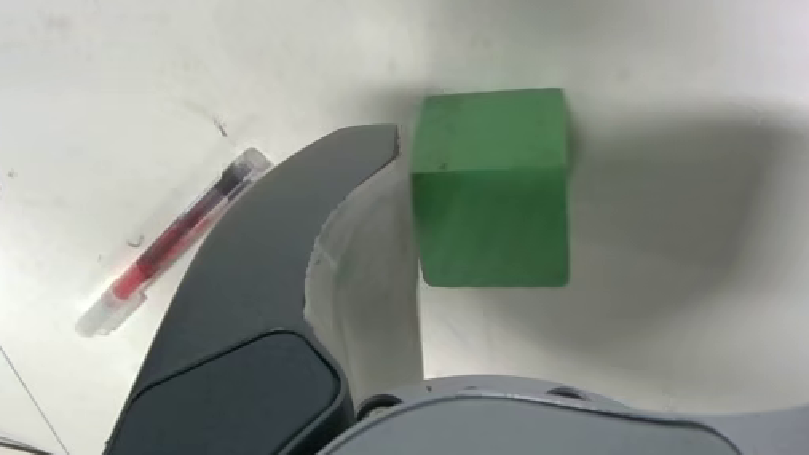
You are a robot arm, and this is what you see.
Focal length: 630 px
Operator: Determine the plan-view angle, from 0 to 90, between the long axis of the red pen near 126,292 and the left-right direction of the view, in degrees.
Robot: 48°
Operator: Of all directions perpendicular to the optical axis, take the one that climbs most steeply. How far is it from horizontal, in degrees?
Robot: 42°
